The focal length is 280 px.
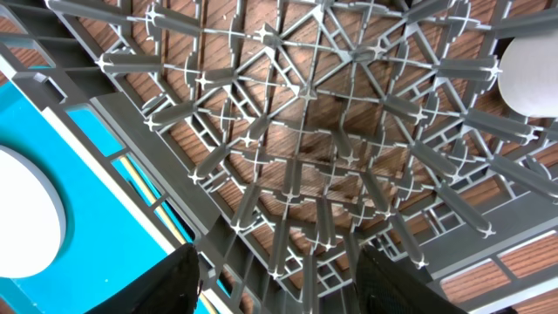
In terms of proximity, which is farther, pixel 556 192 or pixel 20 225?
pixel 20 225

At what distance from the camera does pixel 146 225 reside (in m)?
0.23

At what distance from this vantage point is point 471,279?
0.32 metres

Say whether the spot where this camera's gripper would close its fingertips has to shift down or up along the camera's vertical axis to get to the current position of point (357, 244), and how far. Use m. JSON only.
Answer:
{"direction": "down", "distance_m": 0.058}

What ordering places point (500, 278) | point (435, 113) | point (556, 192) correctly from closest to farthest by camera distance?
point (556, 192), point (435, 113), point (500, 278)

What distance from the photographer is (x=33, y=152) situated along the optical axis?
1.088 feet

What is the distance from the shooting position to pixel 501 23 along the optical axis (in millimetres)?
225

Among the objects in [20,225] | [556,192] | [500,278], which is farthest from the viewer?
[20,225]

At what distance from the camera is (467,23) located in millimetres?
227

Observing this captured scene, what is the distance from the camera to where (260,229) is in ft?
1.08

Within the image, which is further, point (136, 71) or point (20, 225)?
point (20, 225)

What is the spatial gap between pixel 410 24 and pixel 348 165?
138mm

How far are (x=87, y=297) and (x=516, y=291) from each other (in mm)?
491

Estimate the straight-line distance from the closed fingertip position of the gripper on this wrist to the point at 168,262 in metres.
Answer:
0.04

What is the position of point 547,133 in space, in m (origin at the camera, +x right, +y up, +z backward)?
(0.242, 0.020, -0.250)

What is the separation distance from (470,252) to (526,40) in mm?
181

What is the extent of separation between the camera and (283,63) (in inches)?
10.36

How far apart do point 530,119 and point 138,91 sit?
382mm

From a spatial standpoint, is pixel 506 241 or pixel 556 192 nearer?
pixel 556 192

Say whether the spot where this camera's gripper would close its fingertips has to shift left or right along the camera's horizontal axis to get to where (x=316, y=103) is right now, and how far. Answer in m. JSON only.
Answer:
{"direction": "right", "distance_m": 0.039}

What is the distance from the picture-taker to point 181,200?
26.7cm

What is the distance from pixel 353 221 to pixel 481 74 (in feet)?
0.59

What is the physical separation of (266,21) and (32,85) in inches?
7.60

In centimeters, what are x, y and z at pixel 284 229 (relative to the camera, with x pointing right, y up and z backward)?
(0.9, -7.9, -30.3)

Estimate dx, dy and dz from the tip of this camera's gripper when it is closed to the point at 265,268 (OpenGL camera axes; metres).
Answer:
(-0.013, -0.098, -0.240)

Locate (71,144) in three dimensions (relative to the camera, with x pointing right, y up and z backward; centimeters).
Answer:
(-15.6, 0.9, -21.2)

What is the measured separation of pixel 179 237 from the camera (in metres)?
0.34
